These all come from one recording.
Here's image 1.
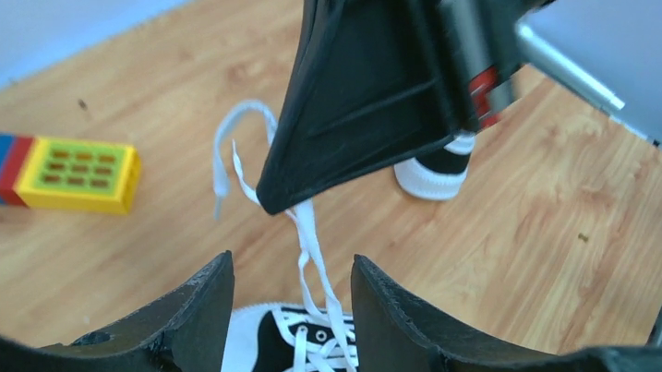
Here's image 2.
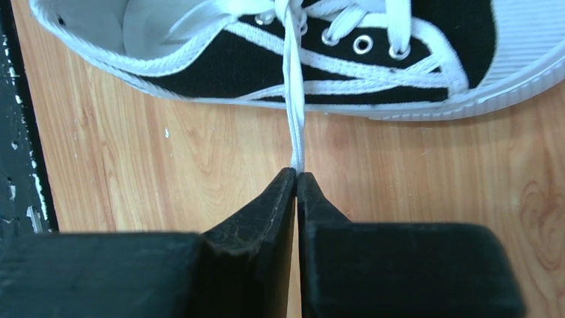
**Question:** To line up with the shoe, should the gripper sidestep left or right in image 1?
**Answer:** right

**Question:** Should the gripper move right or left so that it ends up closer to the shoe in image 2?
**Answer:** right

